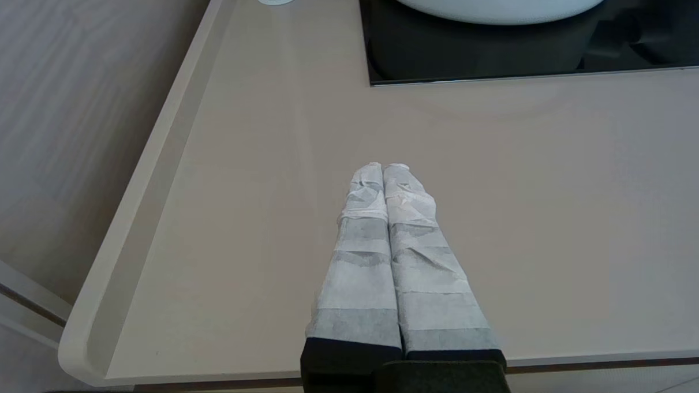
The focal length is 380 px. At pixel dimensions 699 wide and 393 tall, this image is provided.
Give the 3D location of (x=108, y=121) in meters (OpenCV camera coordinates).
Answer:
(-0.212, -0.066, 0.329)

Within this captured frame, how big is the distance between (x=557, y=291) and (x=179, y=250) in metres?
0.263

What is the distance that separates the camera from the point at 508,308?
0.235 metres

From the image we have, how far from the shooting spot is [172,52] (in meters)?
0.435

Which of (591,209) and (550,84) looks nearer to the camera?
(591,209)

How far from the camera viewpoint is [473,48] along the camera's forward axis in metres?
0.414

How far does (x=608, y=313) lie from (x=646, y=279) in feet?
0.134

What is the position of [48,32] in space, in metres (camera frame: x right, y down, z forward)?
(-0.222, -0.121, 0.275)

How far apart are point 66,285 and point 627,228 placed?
414 millimetres

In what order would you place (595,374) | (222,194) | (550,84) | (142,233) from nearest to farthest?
(595,374) → (142,233) → (222,194) → (550,84)

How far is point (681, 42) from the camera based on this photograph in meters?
0.395

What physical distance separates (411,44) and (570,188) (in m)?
0.239

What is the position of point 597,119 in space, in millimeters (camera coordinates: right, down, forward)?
(224, -69, 335)

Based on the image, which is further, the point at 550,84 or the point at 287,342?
the point at 550,84

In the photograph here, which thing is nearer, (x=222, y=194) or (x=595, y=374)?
(x=595, y=374)

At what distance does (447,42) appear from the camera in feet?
1.389

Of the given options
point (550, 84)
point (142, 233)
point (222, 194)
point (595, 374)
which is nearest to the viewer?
point (595, 374)

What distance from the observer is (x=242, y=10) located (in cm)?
50.3

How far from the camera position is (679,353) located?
0.215m

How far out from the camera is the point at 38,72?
26.5cm

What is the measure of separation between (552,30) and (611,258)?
29.6 centimetres

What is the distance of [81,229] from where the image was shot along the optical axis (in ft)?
0.964
